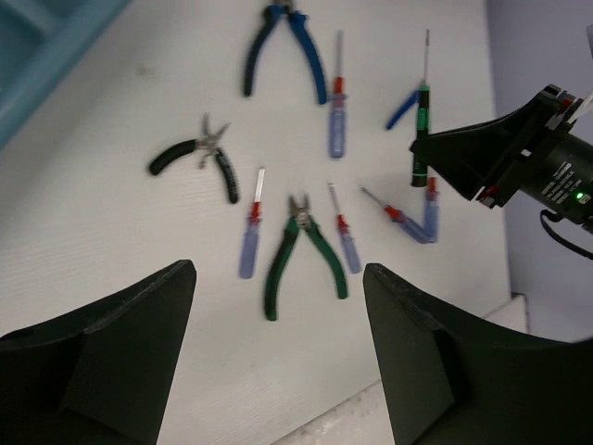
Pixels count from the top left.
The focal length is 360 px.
Quick one: tapping the small black pliers seen at (208,143) to move it nearer the blue-handled pliers seen at (297,20). right or left side, as seen in the image? Answer: left
If paper is unrolled rightward across the image from beyond both, which of the small black pliers seen at (208,143) or the blue-handled pliers seen at (297,20) vanishes under it first? Answer: the small black pliers
